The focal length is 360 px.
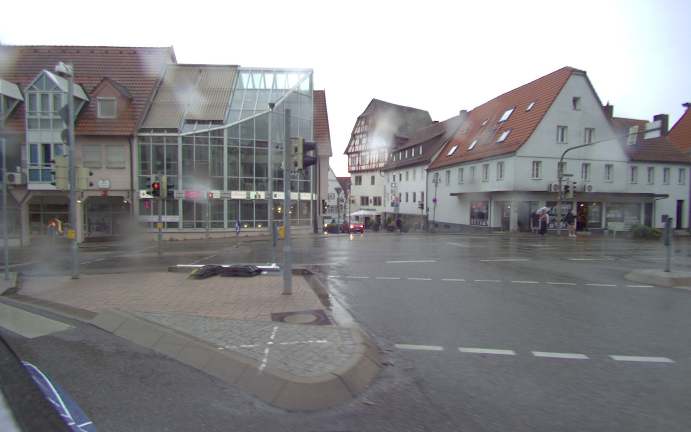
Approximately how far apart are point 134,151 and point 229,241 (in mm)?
7606

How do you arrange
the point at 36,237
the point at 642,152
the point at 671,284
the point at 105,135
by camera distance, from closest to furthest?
the point at 671,284 < the point at 105,135 < the point at 36,237 < the point at 642,152

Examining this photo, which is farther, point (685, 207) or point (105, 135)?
point (685, 207)

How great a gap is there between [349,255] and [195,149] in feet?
45.3

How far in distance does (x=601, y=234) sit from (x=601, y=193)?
313 cm

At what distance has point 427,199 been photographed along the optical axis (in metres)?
37.8

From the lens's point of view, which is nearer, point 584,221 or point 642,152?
point 642,152

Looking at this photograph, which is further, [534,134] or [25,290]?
[534,134]

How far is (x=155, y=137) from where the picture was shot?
21519 millimetres

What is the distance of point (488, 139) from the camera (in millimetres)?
30607

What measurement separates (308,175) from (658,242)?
23979mm

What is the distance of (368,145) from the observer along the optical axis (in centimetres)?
6120

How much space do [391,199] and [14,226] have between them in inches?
1412

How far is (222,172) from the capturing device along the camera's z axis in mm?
22114

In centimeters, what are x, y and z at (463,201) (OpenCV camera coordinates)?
(1086, -113, 3155)

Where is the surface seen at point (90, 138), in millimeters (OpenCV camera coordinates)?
(-14419, -4315, 20768)

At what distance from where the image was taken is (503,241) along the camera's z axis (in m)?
27.6

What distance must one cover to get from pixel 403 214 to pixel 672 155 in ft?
81.2

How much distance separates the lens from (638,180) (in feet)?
93.3

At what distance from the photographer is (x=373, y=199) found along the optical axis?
61.2 m

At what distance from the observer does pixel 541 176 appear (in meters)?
26.2

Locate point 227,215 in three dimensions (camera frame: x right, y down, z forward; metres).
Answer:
(-7.00, 0.01, 22.30)

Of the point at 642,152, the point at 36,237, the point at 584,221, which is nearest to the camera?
the point at 36,237
